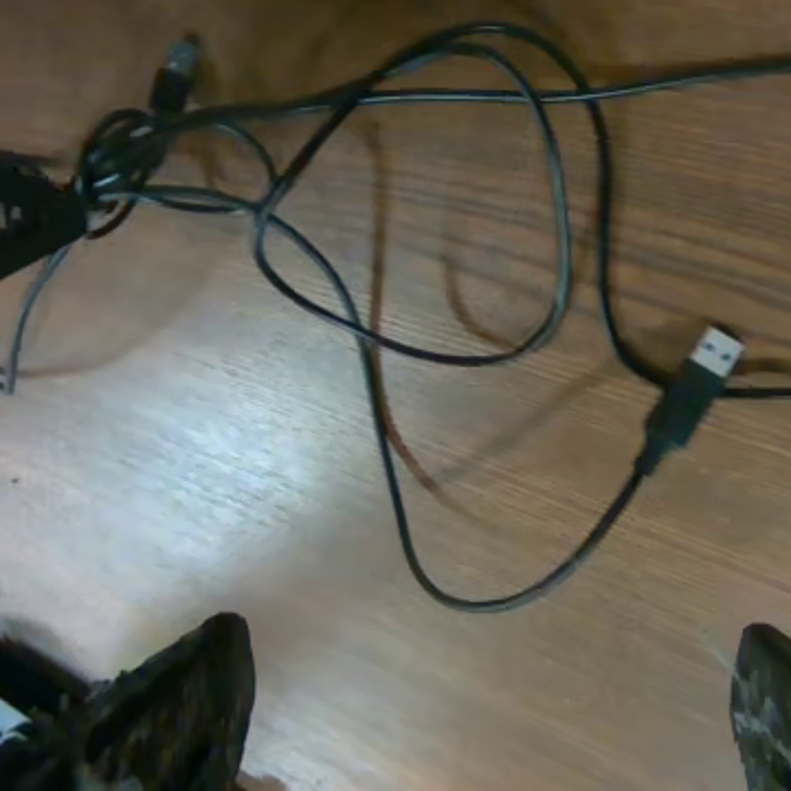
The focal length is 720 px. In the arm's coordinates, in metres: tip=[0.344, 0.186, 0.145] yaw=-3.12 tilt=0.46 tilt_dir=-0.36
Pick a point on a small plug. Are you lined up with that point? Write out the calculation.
Small plug: pixel (693, 392)
Spot straight below the gripper: (695, 398)
Gap right in the picture ≈ -0.001 m
Gap up in the picture ≈ 0.001 m
Picture right, in the arm's axes = (cos(yaw), sin(yaw)) = (cos(-3.12), sin(-3.12)) = (-1.000, -0.022)
Picture up, in the arm's axes = (-sin(yaw), cos(yaw)) = (0.022, -1.000)
Move = gap right * picture right + gap up * picture up = -0.001 * (-1.000, -0.022) + 0.001 * (0.022, -1.000) = (0.001, -0.001) m
New position = tip + move = (0.344, 0.186) + (0.001, -0.001) = (0.345, 0.185) m
Length of the move = sqrt(0.001^2 + (-0.001)^2) = 0.001 m
Lined up (within 0.02 m)? 0.001 < 0.02, so yes
